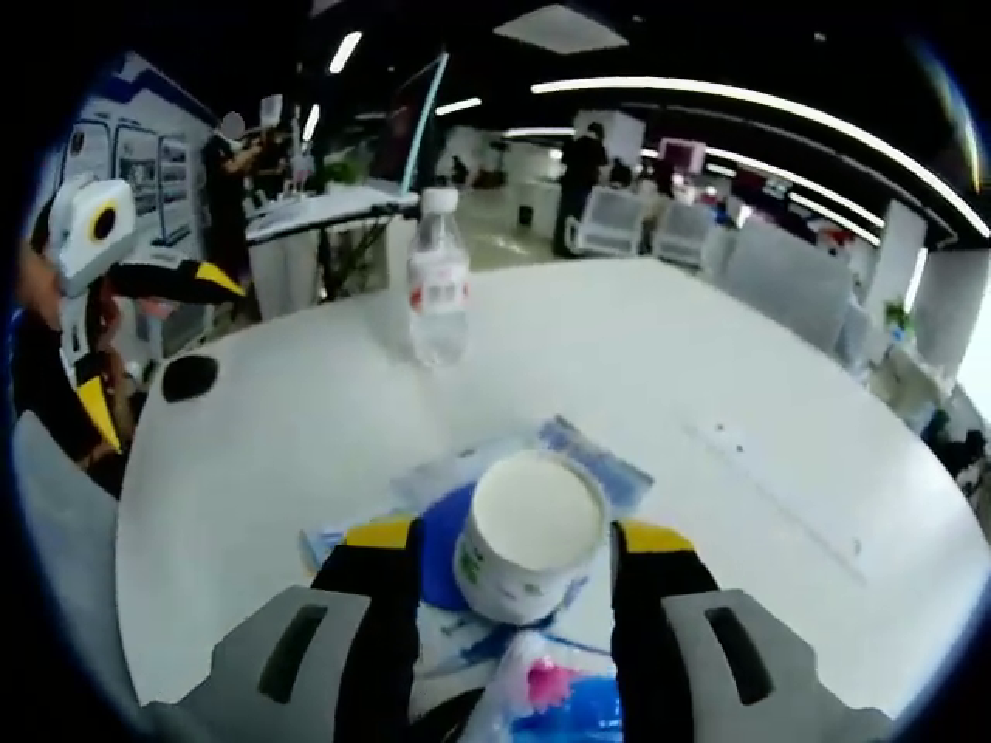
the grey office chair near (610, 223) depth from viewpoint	214.3 centimeters
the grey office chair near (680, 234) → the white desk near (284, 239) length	273.8 centimeters
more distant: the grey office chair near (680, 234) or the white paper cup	The grey office chair
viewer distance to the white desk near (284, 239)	124.9 centimeters
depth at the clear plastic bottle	27.1 centimeters
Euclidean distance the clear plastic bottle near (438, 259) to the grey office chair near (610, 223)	227.4 centimeters
